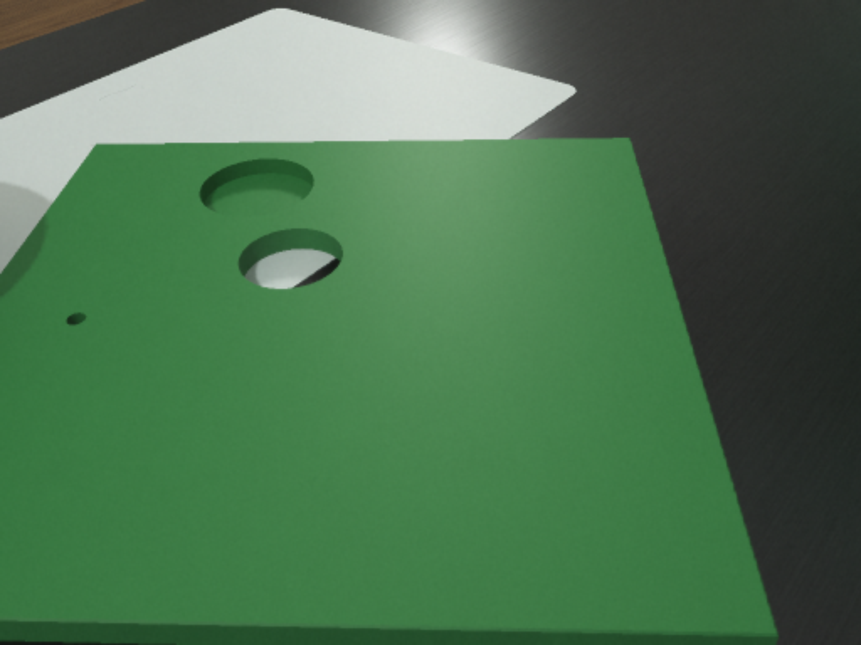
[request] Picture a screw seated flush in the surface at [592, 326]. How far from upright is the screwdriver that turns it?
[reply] 0 deg.
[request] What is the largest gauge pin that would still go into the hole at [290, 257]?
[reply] 0.03m.
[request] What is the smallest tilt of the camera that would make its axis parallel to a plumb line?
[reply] 50 deg.
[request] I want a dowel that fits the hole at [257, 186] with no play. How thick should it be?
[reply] 0.04m.
